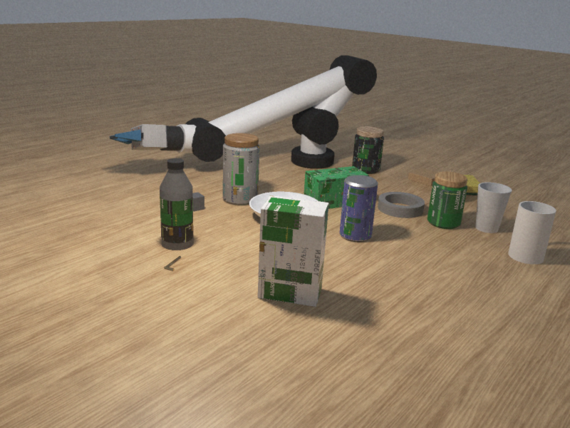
Query: What depth would a depth sensor at the camera report for the jar at pixel (447, 200) in metres? Round it. Digits only.
Result: 1.2
Query: What distance separates the box at pixel (292, 250) from the camera in metres? Round it. Digits only.
Result: 0.9
Query: Tell me how far it is between the jar at pixel (447, 200) and the box at pixel (292, 250). Report lengths in metres. Round it. Digits only.
Result: 0.5
Query: How much distance separates the camera from point (442, 181) in metres? Round it. Digits only.
Result: 1.2
Query: Give me the range from the camera to point (416, 105). Report lengths in metres. Round it. Digits only.
Result: 2.5
